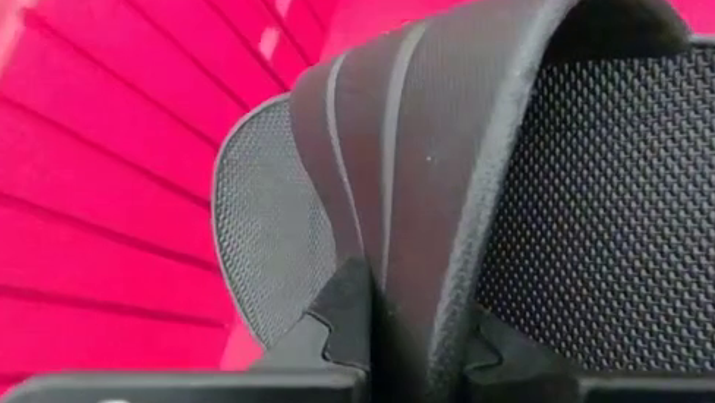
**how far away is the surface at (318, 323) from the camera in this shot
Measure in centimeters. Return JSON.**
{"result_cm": 7.0}

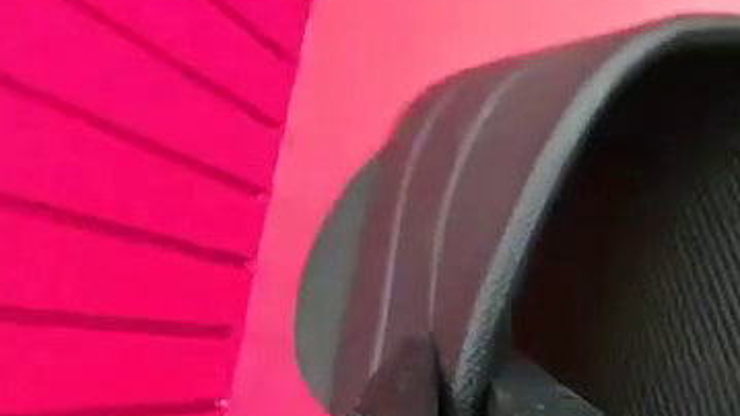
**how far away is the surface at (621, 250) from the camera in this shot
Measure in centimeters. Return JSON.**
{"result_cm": 13.6}

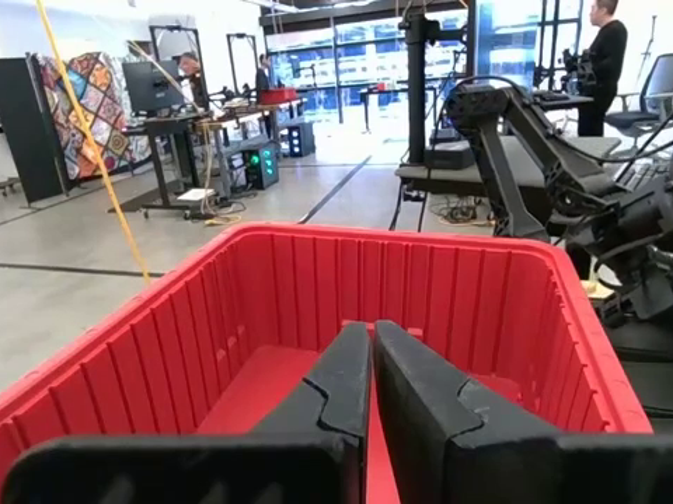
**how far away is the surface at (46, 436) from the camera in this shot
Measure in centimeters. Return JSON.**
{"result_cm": 33.7}

